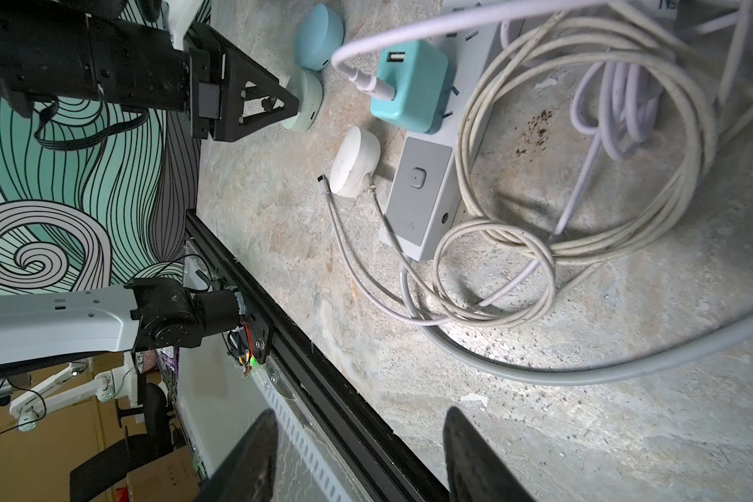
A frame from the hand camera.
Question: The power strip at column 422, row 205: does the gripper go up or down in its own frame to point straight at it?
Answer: Up

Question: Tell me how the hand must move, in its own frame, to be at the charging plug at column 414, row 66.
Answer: Right by 3 cm; up by 10 cm; forward by 12 cm

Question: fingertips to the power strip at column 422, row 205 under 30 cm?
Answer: Yes

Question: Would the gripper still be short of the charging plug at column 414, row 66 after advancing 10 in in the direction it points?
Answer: No

